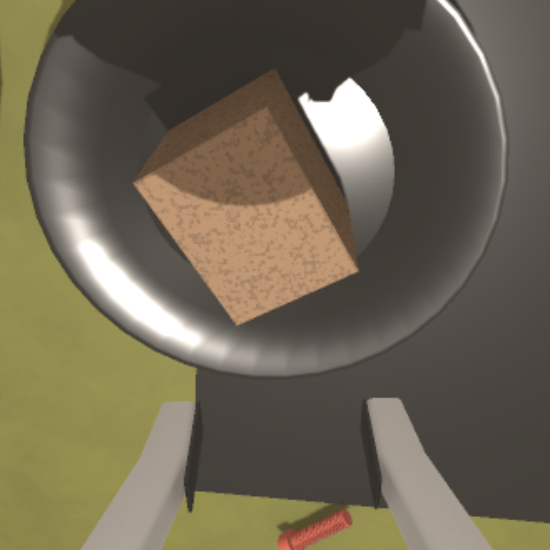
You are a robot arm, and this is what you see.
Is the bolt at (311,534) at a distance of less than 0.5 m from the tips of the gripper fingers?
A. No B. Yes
B

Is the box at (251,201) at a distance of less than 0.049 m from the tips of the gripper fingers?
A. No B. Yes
A

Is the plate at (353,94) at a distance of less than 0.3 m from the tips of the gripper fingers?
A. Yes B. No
A

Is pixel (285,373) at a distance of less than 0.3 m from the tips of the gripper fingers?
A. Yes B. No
A

